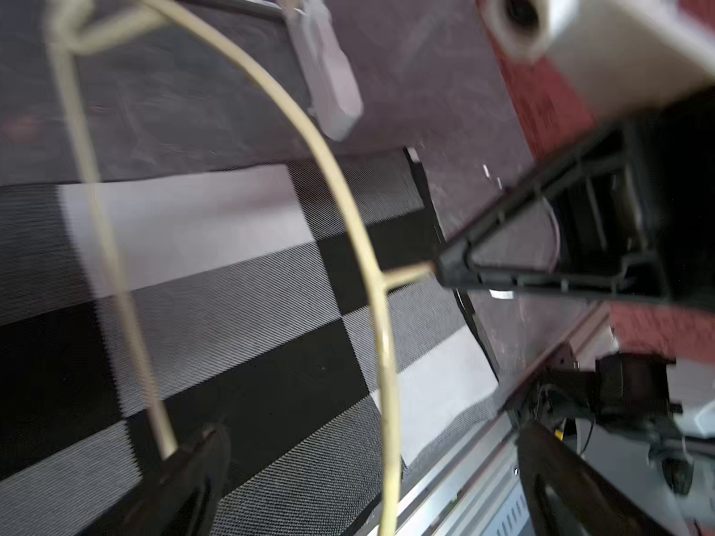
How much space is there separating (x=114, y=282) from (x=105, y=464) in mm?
105

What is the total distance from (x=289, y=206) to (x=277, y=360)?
5.19 inches

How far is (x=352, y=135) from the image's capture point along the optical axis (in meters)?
0.36

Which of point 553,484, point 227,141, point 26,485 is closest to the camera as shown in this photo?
point 553,484

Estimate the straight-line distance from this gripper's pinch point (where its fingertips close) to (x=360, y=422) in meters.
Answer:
0.20

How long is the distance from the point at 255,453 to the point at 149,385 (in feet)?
0.28

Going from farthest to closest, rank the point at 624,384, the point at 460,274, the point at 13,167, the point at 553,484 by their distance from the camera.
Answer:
the point at 624,384 → the point at 13,167 → the point at 460,274 → the point at 553,484

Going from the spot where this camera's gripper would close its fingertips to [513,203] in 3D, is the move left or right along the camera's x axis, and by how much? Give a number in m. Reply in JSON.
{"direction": "right", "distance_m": 0.058}

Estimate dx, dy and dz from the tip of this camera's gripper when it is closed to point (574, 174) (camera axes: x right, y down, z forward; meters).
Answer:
(0.075, -0.082, 0.010)

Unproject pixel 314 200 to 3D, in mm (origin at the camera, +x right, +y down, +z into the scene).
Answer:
(-42, -63, 305)

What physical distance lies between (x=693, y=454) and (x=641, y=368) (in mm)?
79

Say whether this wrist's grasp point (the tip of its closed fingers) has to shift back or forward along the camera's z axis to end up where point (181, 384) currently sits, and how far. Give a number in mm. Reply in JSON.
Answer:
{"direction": "forward", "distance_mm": 120}

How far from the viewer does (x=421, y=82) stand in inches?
18.09

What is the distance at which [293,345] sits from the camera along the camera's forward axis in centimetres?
26.1

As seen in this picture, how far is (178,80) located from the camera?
0.27 meters

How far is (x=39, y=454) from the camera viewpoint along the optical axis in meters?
0.18

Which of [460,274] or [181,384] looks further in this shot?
[181,384]

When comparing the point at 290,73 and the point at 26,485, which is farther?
the point at 290,73

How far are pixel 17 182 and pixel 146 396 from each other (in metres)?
0.15

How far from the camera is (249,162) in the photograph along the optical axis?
28.8 centimetres

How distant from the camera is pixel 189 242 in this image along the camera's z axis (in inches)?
9.42

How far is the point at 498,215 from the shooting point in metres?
0.12

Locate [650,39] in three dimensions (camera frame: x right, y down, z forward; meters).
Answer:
(0.105, -0.076, 0.102)

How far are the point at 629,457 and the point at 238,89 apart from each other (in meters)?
0.80

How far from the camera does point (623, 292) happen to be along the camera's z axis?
107 mm

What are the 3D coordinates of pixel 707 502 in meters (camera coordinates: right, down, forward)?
(0.679, 0.426, 0.556)

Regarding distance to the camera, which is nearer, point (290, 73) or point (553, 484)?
point (553, 484)
